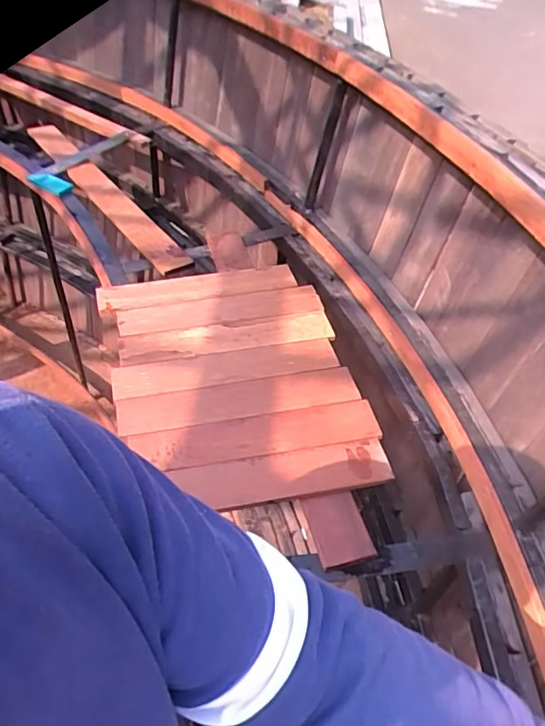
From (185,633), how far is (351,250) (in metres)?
0.857

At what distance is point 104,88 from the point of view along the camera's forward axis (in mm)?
1549

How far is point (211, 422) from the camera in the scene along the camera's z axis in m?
0.742

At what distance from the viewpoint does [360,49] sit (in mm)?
930

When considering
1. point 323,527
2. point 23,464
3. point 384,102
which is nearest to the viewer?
point 23,464

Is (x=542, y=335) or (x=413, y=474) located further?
(x=413, y=474)

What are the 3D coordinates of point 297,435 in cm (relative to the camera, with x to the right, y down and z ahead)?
(3.3, 9.7, 72.8)

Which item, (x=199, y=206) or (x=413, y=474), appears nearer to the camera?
(x=413, y=474)

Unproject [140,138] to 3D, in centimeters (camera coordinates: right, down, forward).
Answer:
(-32.5, -55.3, 134.1)

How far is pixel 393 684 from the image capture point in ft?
1.086

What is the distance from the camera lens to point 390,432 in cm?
93.6

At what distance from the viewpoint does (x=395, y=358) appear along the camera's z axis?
0.866 metres

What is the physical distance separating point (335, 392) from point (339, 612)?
1.516 ft

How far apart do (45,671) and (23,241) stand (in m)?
2.007

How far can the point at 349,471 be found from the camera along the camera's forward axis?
0.694 meters

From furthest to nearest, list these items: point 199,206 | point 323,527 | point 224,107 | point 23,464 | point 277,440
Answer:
point 199,206
point 224,107
point 277,440
point 323,527
point 23,464

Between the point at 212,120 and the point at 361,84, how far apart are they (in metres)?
0.605

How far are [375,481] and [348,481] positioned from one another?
3.6 centimetres

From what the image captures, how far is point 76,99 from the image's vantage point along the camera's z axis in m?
1.577

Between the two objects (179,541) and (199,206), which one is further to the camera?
(199,206)

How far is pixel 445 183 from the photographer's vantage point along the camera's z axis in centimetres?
79.5

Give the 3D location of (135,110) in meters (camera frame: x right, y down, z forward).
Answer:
(-0.374, -0.688, 1.482)

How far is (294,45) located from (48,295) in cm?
140.2
